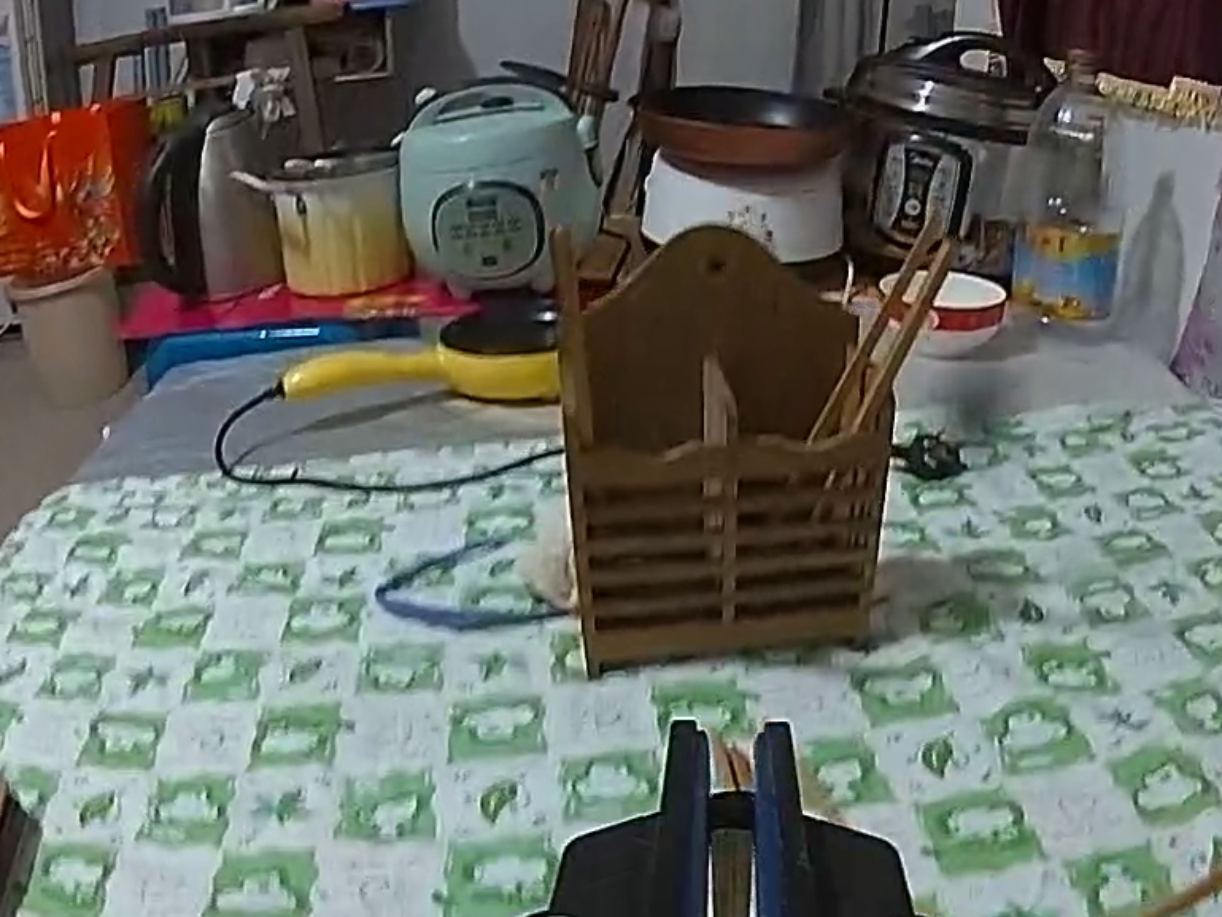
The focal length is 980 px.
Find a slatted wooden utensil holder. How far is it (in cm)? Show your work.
Position in the image: (722, 533)
Edge pixels: (712, 227), (746, 648)
Size in the image = √((746 − 712)² + (648 − 227)²) = 422 px
Physical size ≈ 20.1 cm
Depth = focal length × physical size / size in the image = 980 × 20.1 / 422 = 46.7 cm
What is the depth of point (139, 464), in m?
0.676
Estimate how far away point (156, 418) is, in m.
0.773
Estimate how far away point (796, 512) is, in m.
0.448
